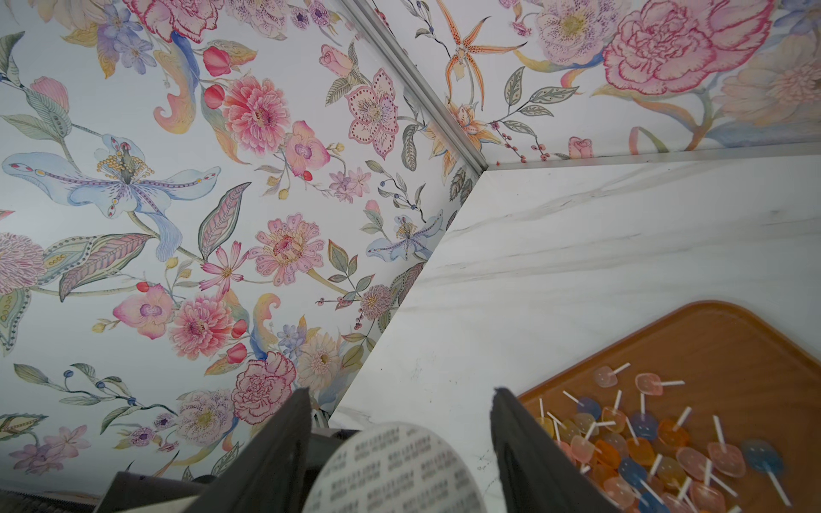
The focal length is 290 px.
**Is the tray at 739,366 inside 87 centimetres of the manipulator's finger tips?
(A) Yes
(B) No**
A

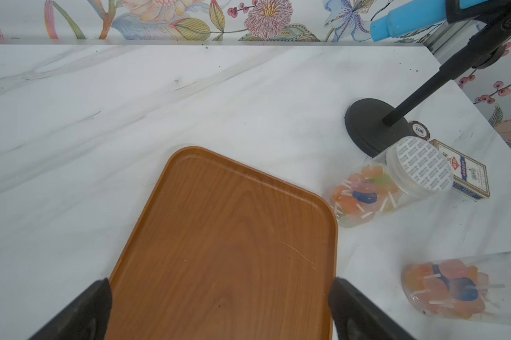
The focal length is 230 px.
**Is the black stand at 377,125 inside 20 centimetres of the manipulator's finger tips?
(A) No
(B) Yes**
A

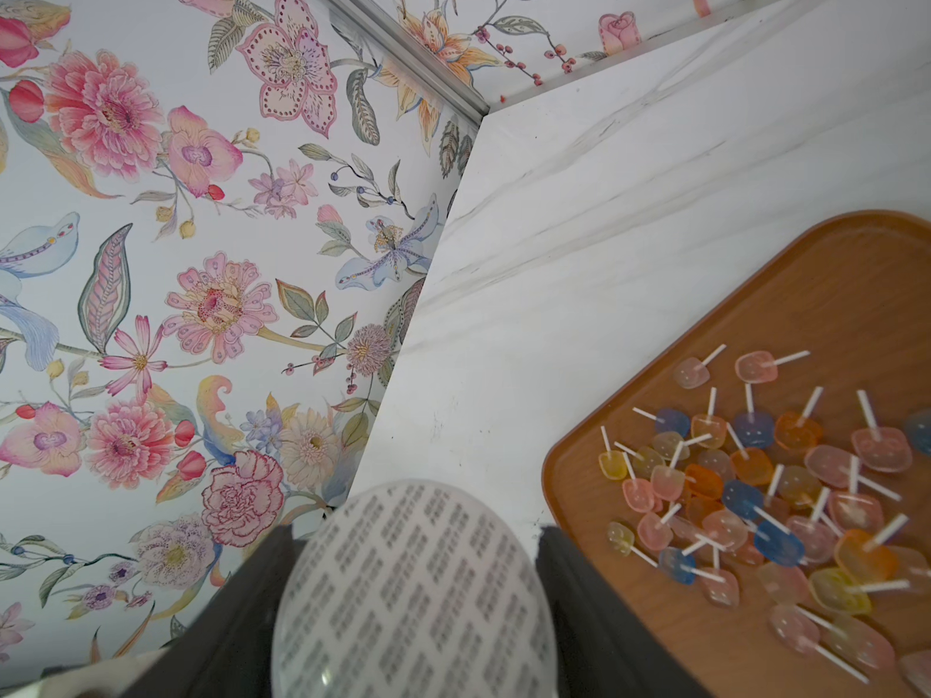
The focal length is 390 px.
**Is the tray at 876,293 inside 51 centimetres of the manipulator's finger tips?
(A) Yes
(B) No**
A

